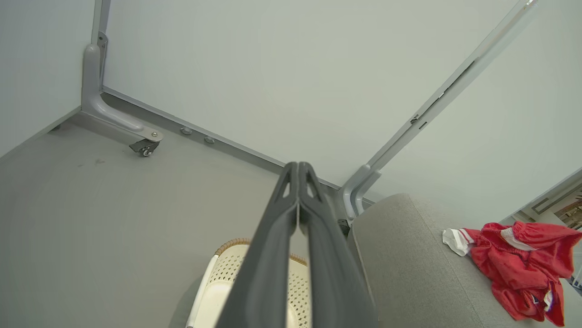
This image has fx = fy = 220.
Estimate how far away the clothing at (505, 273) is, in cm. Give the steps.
True size: about 16.3 cm
Edge pixels: (501, 304), (514, 224)
Apparent size = sqrt((514 - 501)^2 + (304 - 224)^2) = 81 px
Distance = focal length * true size / apparent size = 220 * 16.3 / 81 = 44.3 cm
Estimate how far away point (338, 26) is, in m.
0.61
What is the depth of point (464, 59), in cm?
68.2
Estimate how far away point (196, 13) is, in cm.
56.9
